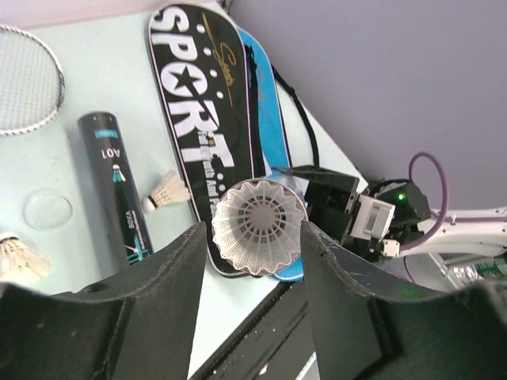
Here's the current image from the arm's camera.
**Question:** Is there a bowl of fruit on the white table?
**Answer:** No, there is no bowl of fruit on the table.

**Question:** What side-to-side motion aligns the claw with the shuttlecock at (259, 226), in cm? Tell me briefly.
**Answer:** That's 0.4 centimeters right.

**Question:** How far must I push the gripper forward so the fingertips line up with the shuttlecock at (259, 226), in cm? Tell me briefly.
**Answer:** 3.0 centimeters ahead.

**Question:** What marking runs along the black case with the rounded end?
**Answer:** Large white lettering with a star

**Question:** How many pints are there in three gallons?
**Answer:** 24 pints

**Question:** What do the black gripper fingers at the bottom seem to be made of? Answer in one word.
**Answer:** Plastic

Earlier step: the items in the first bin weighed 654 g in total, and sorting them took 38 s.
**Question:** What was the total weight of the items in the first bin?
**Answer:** The items in the first bin weighed 654 g in total.

